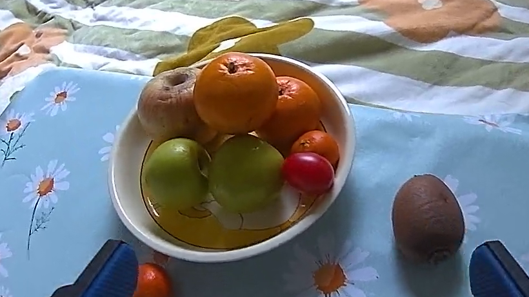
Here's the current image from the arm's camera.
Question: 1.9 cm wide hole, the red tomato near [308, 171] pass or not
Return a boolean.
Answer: false

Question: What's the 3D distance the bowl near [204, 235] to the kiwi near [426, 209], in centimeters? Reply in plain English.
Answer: The actual distance between the bowl near [204, 235] and the kiwi near [426, 209] is close to 16.0 cm.

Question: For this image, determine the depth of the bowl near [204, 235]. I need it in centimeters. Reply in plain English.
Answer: Along the camera's viewing axis, the bowl near [204, 235] is 28.2 cm out.

